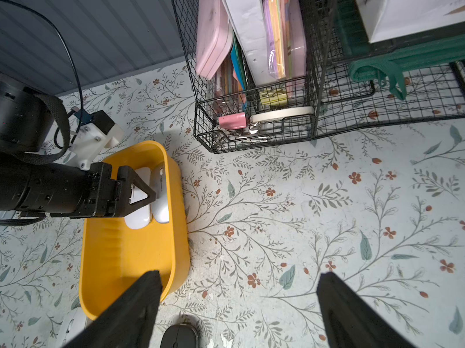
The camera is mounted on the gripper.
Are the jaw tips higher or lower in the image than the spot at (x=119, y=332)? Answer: Higher
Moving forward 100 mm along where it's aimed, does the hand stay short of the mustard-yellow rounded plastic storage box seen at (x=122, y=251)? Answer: Yep
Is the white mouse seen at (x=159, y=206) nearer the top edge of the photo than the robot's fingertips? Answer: Yep
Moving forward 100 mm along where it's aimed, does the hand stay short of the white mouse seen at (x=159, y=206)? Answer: Yep
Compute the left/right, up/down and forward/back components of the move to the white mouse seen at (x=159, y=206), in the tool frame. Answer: Left 14.7 cm, down 12.1 cm, forward 22.2 cm
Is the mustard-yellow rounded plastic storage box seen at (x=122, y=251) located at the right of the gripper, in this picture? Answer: Nope
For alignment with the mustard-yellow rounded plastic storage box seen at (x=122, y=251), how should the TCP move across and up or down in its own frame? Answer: Left 21.7 cm, down 19.4 cm
